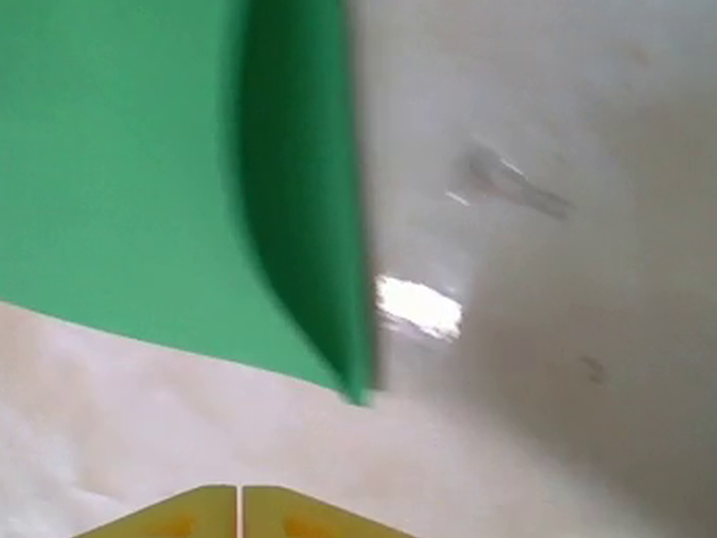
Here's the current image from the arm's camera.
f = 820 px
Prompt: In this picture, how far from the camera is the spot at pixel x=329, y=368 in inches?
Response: 4.6 in

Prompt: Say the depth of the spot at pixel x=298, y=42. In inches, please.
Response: 4.0 in

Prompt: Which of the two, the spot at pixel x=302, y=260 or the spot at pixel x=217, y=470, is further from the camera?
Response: The spot at pixel x=217, y=470

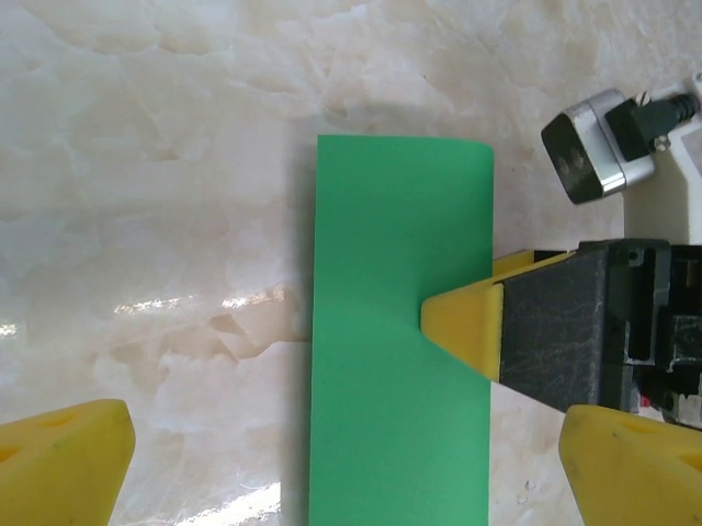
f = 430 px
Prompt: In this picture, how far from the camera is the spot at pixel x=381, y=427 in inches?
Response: 7.1 in

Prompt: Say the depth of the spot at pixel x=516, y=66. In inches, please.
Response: 11.4 in

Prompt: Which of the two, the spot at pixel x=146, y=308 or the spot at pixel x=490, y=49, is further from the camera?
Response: The spot at pixel x=490, y=49

